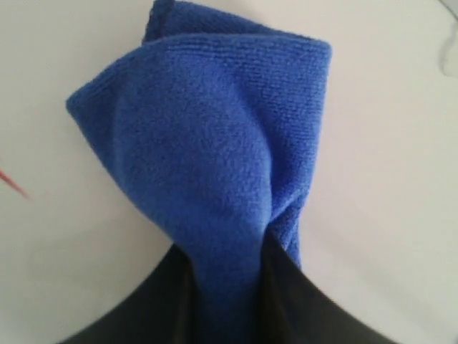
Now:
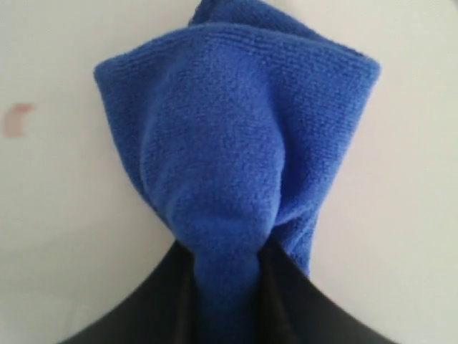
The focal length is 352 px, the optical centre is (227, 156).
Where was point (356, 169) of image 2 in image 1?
hidden
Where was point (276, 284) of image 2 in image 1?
on the gripper
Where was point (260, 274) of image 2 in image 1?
on the gripper
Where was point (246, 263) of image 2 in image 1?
on the gripper
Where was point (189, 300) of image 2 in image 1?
on the gripper
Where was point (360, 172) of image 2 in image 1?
hidden
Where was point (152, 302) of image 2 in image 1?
on the gripper
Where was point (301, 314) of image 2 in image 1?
on the gripper
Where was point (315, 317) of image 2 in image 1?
on the gripper
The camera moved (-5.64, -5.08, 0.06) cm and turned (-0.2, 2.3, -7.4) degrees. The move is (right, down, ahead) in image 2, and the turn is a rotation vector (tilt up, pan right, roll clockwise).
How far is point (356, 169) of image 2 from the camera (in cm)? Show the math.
Same point in image 1: hidden, so can't triangulate
Depth by eye ≈ 14.8 cm
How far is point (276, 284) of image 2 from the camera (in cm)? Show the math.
Same point in image 1: it moves with the camera, so can't triangulate
Depth by eye ≈ 8.1 cm
